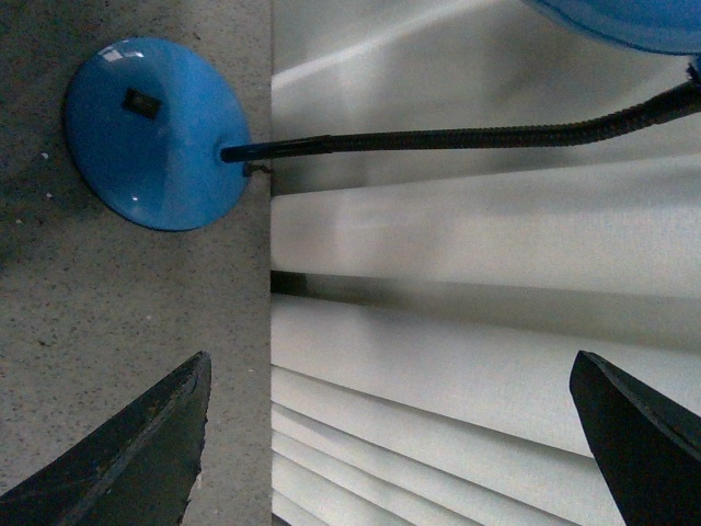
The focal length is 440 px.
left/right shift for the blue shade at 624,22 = 61 millimetres to the right
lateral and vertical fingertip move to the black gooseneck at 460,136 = 46 millimetres to the right / 19 millimetres up
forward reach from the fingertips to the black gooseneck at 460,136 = 143 millimetres
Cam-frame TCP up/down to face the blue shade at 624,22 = up
